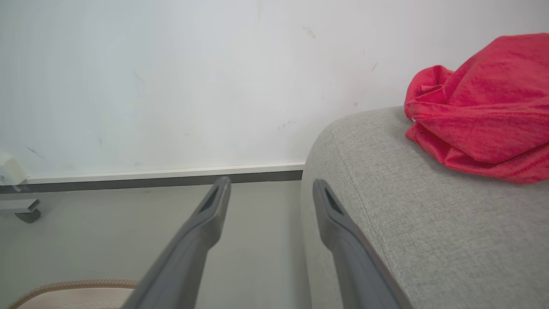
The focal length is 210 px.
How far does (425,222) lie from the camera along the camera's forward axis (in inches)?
6.16

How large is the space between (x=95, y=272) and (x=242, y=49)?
2.153ft

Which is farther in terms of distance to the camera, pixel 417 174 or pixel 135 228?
pixel 135 228

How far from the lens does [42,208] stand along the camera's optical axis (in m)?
0.68

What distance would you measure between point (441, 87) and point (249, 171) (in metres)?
0.54

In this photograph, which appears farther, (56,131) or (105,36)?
(56,131)

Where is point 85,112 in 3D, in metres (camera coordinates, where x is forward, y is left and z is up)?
(0.572, 0.540, 0.166)

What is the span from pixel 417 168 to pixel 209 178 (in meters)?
0.62

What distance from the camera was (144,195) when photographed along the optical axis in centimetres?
70.9

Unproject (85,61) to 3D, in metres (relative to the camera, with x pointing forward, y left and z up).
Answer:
(0.492, 0.471, 0.272)

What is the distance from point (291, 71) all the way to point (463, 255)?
48.6 cm

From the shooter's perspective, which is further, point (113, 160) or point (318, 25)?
point (113, 160)

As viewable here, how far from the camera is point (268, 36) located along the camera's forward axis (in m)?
0.46

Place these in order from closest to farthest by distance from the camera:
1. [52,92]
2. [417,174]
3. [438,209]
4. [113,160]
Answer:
[438,209]
[417,174]
[52,92]
[113,160]

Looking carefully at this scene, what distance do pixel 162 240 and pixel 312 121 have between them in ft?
1.74

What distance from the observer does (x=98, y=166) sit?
27.07 inches

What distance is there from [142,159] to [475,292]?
786 mm

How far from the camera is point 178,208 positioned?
0.66 meters

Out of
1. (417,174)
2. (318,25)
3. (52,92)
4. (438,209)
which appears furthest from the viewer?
(52,92)

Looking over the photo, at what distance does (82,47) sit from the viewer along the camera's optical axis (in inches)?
18.60

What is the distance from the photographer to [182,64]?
498 millimetres

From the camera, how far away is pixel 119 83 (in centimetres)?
52.4

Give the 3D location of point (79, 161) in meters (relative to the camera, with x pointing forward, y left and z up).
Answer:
(0.673, 0.652, 0.032)
